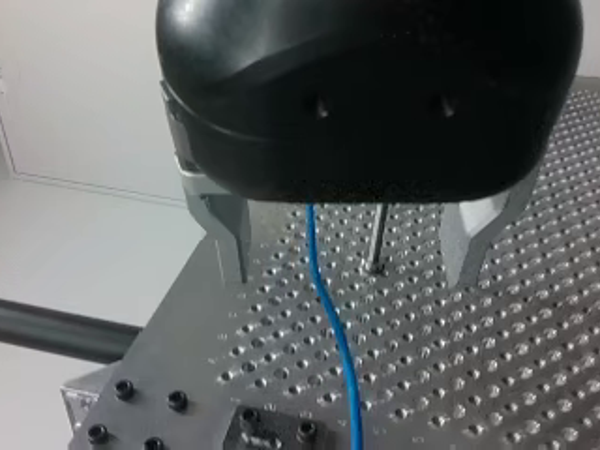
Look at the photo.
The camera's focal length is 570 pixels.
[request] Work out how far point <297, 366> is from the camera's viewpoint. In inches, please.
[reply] 13.2 inches from the camera.
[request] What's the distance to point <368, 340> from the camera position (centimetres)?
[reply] About 35.7 centimetres from the camera.
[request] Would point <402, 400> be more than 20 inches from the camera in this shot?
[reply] No.
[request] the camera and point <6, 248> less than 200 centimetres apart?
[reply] Yes.
